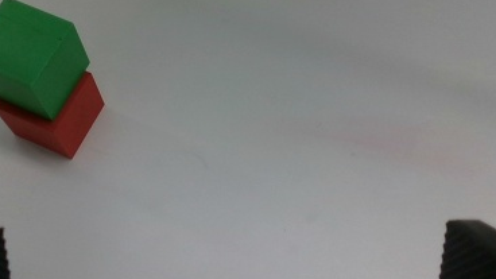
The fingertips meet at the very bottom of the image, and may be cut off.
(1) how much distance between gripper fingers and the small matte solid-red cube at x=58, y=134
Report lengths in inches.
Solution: 12.4 in
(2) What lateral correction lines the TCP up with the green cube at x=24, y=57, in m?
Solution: 0.119 m left
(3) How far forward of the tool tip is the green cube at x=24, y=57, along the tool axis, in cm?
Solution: 26.4 cm
